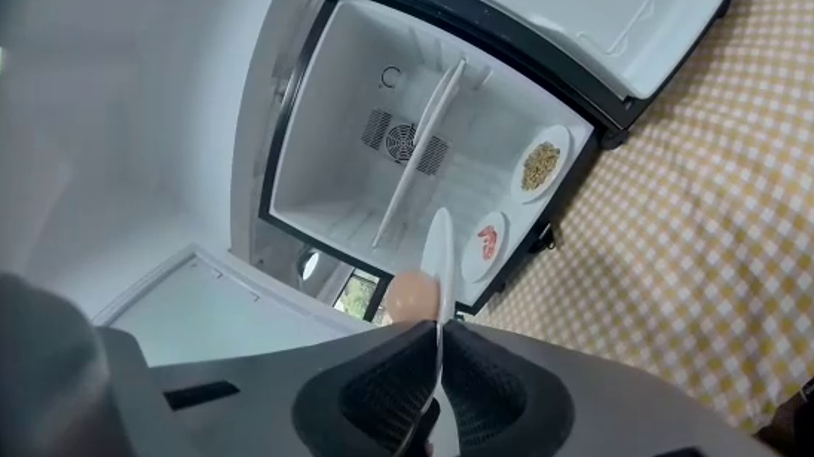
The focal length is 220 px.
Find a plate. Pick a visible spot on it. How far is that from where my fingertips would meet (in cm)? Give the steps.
Where the fingertips would meet: pixel (428, 320), depth ≈ 10.7 cm
Plate: pixel (486, 244), depth ≈ 43.8 cm
Ahead = object depth − fingertip depth = 43.8 − 10.7 = 33.1 cm
Right of the fingertips ≈ 9.5 cm
Down from the fingertips ≈ 0.6 cm
Straight-line distance = √(ahead² + right² + down²) = √(33.1² + 9.5² + 0.6²) = 34.4 cm
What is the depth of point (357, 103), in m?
0.444
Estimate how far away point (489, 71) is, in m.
0.293
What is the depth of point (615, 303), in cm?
21.0
